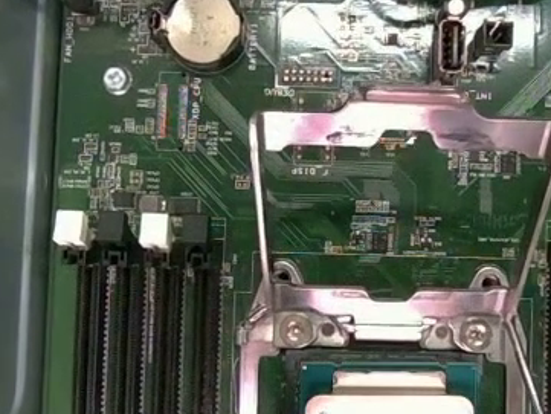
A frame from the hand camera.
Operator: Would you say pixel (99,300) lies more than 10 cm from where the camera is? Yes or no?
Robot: yes
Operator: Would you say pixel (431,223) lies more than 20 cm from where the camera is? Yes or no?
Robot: no
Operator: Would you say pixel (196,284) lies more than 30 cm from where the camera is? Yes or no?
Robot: no
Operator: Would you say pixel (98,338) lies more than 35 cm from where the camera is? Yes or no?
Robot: no
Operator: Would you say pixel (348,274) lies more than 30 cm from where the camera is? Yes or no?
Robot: no
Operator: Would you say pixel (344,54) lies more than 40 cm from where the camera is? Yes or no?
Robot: no
